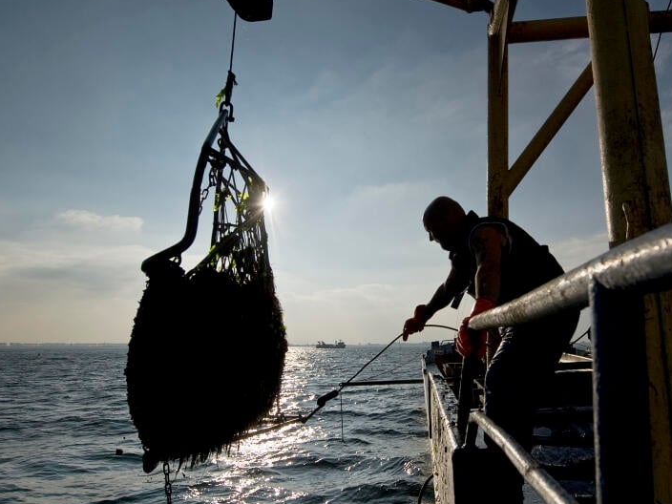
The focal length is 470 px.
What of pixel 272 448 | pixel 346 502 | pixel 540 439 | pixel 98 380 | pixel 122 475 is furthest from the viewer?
pixel 98 380

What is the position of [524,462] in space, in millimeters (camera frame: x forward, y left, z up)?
(1200, -502, -560)

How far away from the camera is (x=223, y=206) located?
2730 mm

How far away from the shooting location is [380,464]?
11112 mm

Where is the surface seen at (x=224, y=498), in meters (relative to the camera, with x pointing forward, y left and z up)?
(9.62, 2.13, -4.85)

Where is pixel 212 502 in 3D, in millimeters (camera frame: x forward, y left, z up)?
(9444, 2320, -4822)

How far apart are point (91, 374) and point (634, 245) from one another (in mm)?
63787

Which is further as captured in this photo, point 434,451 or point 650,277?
point 434,451

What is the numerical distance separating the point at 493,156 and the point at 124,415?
22.9 metres

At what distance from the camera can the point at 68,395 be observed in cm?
3271

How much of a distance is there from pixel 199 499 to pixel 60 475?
471 centimetres

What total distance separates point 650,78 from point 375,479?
9801 mm

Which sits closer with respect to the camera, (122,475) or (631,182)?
(631,182)

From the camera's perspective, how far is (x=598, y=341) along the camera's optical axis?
73cm

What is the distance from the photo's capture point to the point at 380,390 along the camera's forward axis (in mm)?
31868

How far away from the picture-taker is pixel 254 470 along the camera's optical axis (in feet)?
38.6

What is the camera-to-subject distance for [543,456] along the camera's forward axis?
3.40 metres

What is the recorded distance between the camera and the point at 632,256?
633mm

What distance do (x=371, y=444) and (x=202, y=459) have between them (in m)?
11.9

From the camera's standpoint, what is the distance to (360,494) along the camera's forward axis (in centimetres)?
904

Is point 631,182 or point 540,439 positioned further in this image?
point 540,439

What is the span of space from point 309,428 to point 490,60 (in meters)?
15.3

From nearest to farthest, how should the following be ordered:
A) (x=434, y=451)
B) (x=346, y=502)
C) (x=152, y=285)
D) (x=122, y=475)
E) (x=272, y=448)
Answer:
(x=152, y=285), (x=434, y=451), (x=346, y=502), (x=122, y=475), (x=272, y=448)
